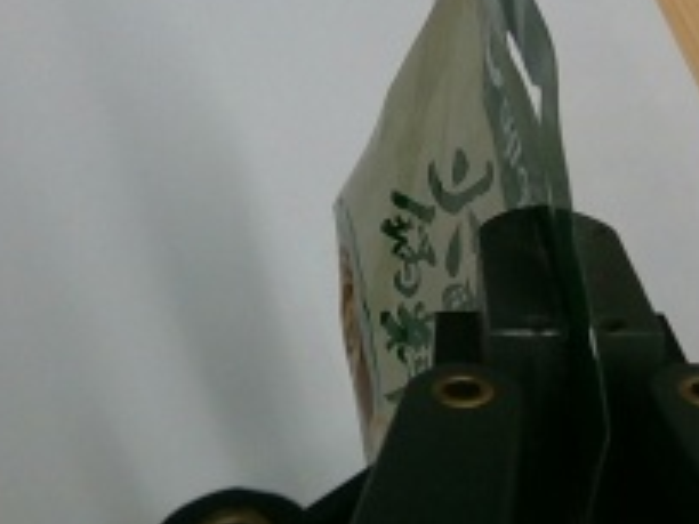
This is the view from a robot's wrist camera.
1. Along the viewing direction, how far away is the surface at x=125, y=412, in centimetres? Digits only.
32.8
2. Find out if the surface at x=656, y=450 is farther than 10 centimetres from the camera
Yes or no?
no
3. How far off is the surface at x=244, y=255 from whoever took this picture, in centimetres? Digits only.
34.9
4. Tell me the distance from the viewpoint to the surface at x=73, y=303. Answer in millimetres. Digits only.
335
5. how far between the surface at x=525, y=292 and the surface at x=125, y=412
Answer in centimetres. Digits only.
27.2
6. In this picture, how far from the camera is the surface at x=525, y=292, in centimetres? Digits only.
8.5
